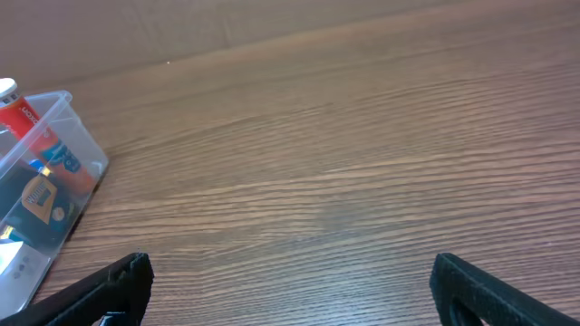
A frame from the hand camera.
Prompt: lateral delta fingertips to the box seen at column 41, row 206
[centimetres]
Response: left 24.0

Prompt: How far is the box seen at column 41, row 206 beyond where the jaws currently end, along the gripper axis, in centimetres? Digits only.
Response: 16.5

